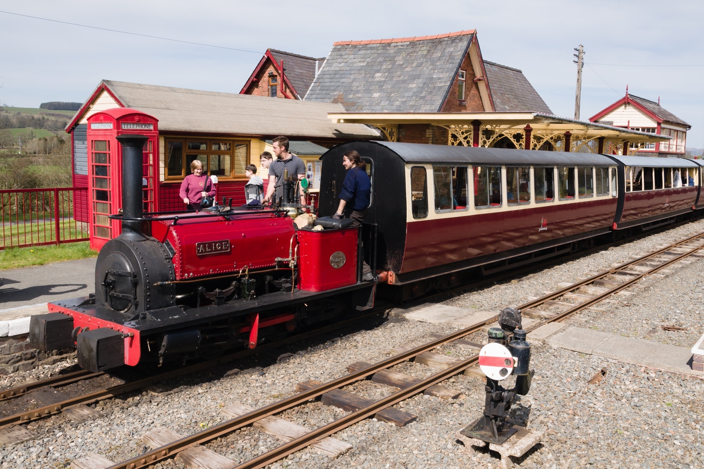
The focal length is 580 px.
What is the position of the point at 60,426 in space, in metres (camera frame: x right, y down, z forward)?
(-2.41, 1.59, 4.82)

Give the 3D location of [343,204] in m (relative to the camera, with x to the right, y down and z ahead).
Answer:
(-0.11, -0.39, 7.44)

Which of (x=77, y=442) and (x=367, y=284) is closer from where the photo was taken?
(x=77, y=442)

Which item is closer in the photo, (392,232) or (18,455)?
(18,455)

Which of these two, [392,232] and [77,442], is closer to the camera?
[77,442]

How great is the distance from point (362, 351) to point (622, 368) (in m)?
2.93

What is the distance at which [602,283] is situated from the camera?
1105cm

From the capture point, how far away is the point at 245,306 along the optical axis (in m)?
6.09

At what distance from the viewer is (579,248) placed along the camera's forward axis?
15.0 metres

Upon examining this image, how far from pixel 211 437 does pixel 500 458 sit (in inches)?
88.8

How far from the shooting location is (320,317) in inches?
293

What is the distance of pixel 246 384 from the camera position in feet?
19.3

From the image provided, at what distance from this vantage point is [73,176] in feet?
49.3

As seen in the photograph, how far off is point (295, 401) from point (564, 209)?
9.17m

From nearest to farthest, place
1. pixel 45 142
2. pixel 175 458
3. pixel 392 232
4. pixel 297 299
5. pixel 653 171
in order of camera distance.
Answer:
pixel 175 458 < pixel 297 299 < pixel 392 232 < pixel 653 171 < pixel 45 142

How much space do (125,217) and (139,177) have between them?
0.43 meters

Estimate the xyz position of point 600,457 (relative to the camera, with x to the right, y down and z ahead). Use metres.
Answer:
(1.93, 1.73, 4.52)

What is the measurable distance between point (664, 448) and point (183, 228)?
4728 mm

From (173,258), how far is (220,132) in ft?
29.5

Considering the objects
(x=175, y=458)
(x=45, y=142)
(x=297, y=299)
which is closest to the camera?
(x=175, y=458)

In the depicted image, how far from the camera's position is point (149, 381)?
5684 millimetres

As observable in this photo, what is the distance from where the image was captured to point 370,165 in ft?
27.1

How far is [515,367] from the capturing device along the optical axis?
455 centimetres
